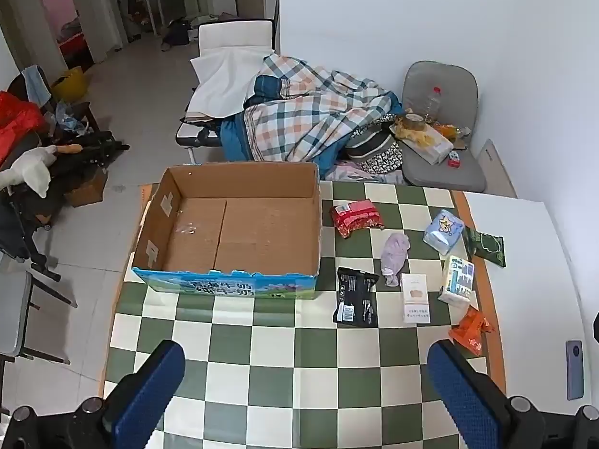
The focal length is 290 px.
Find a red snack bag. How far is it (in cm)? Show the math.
Location: (352, 216)
Endpoints: (334, 223), (378, 211)
Size in pixels = √((378 - 334)² + (223 - 211)²) = 46 px
Physical size ≈ 10.0 cm
Distance from the camera = focal length · physical size / size in pixels = 290 · 10.0 / 46 = 63.0 cm
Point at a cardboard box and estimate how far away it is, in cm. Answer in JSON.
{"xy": [88, 192], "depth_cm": 147.5}
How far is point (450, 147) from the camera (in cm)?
109.3
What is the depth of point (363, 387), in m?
0.473
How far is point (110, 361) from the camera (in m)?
0.470
